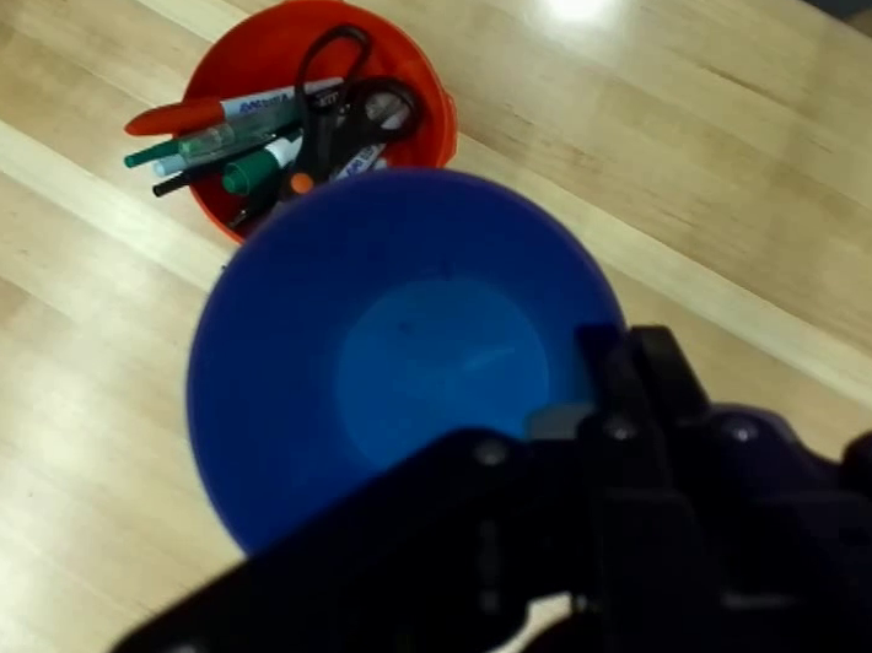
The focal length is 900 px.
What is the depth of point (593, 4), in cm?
54.9
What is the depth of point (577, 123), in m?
0.54
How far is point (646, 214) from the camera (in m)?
0.53
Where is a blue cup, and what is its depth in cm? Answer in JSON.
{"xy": [319, 328], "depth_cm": 19.1}
